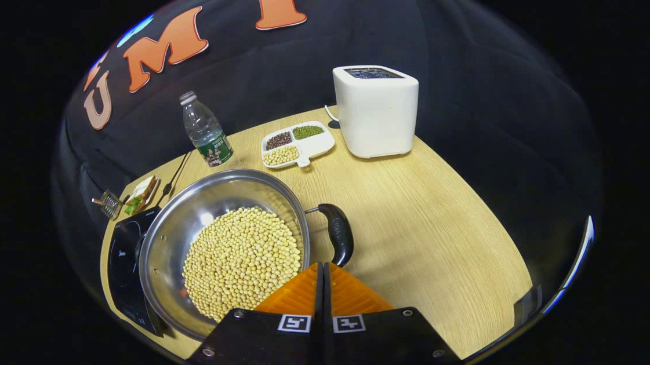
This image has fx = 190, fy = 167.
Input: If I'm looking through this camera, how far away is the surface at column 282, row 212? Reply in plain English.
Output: About 23.4 cm from the camera.
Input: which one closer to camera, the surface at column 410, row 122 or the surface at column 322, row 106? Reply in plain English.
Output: The surface at column 410, row 122, by the look of it.
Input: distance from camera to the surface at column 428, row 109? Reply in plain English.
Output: Roughly 61.3 cm from the viewpoint.
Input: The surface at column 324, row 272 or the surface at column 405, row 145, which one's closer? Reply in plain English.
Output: The surface at column 324, row 272 is closer to the camera.
